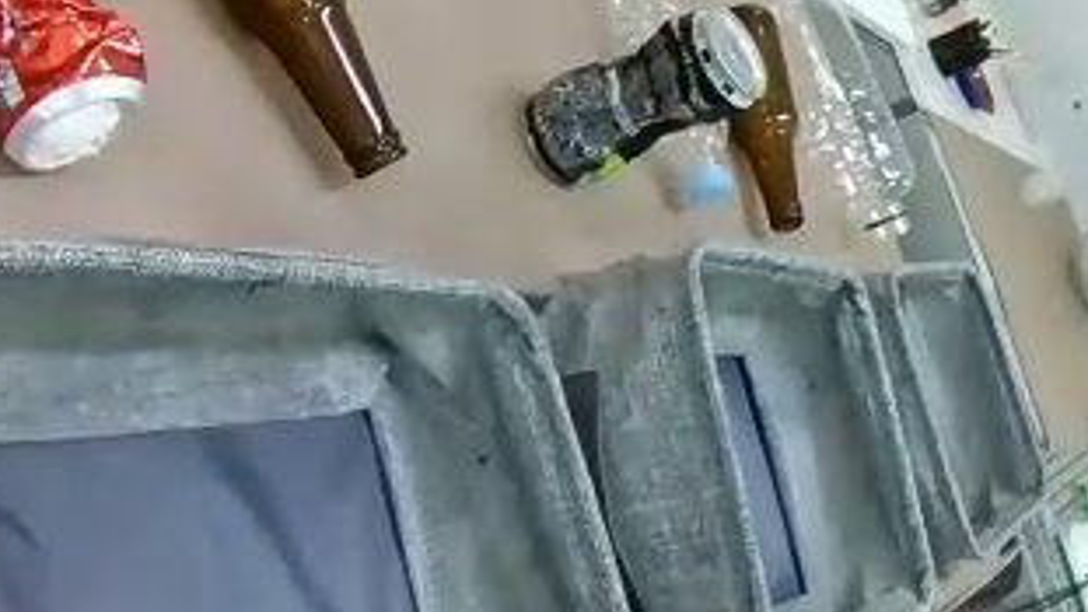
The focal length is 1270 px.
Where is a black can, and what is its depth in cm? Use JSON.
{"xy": [599, 117], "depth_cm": 68.1}
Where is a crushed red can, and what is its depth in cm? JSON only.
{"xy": [61, 57], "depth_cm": 38.8}
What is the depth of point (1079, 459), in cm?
213.7
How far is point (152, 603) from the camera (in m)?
0.385
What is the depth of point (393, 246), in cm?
57.2
